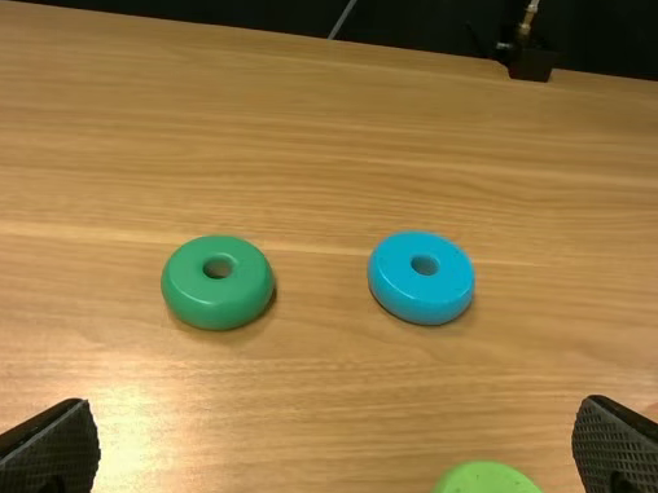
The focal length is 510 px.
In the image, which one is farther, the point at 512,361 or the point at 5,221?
the point at 5,221

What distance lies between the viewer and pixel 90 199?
1.045 feet

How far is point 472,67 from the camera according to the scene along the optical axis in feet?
1.88

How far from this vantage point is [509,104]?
0.52 meters

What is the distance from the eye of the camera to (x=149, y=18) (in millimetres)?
549

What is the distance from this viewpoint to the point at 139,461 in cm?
20.4

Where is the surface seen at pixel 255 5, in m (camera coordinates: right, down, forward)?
(-0.084, -0.277, 0.585)

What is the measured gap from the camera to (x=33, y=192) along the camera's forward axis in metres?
0.32

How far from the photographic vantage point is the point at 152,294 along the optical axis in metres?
0.27

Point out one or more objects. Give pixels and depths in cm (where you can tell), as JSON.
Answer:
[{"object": "dark green ring", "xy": [218, 309]}, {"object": "table", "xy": [302, 142], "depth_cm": 40.4}]

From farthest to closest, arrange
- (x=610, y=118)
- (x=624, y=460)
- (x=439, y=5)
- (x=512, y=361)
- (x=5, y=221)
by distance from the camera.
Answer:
1. (x=439, y=5)
2. (x=610, y=118)
3. (x=5, y=221)
4. (x=512, y=361)
5. (x=624, y=460)

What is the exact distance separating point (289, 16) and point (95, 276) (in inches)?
17.27

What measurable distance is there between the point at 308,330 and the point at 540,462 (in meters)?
0.13

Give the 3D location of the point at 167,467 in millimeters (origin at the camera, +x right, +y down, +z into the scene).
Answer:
(-66, 90, 204)

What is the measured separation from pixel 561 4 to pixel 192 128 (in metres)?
0.56

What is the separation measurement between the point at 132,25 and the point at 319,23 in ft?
0.69

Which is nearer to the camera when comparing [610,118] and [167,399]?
[167,399]

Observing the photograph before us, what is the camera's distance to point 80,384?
225 millimetres
